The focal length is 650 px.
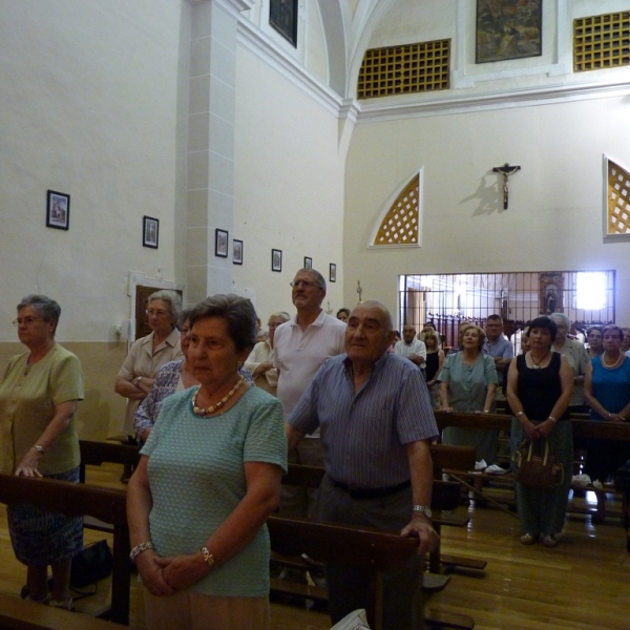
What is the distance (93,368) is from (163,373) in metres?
3.87

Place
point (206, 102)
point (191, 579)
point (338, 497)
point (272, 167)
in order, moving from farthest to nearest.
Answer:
point (272, 167)
point (206, 102)
point (338, 497)
point (191, 579)

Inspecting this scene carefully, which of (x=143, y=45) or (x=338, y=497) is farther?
(x=143, y=45)

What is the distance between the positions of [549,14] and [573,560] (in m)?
9.34

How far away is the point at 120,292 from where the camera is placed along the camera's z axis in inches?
261

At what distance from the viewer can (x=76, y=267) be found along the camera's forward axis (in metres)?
6.10

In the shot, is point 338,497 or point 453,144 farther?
point 453,144

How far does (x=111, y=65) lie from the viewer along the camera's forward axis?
651 centimetres

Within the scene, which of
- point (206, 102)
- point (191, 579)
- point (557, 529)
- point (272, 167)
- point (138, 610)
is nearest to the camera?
point (191, 579)

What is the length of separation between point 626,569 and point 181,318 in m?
2.91

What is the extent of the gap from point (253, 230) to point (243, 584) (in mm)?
7684

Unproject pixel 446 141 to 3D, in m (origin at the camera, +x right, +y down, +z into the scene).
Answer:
(2.20, -2.90, 10.82)

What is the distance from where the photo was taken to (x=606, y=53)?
10.0 metres

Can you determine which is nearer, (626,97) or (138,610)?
(138,610)

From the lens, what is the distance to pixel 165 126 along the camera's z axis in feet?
23.9

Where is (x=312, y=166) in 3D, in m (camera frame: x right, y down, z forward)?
(-0.04, -2.42, 10.54)

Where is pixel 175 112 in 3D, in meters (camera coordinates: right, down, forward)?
(-1.60, -2.32, 7.45)

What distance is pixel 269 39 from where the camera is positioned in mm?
9094

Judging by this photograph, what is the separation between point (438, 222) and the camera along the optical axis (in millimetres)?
10828

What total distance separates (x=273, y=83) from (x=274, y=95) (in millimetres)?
160

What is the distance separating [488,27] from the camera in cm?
1080

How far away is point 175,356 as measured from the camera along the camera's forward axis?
3.36 metres

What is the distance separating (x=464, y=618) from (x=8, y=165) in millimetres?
4884
